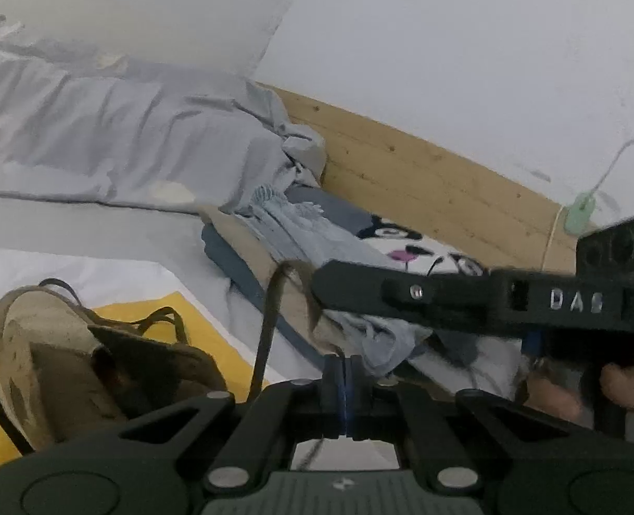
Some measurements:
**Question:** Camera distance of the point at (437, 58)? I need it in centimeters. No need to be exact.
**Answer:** roughly 115 cm

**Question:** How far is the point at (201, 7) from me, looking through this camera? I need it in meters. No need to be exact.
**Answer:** roughly 1.23 m

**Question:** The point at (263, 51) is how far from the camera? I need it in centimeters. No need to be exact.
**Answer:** roughly 156 cm

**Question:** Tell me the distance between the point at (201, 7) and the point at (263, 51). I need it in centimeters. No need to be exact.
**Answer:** roughly 40 cm

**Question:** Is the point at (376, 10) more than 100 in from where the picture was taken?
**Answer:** no

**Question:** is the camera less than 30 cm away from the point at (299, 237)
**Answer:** no

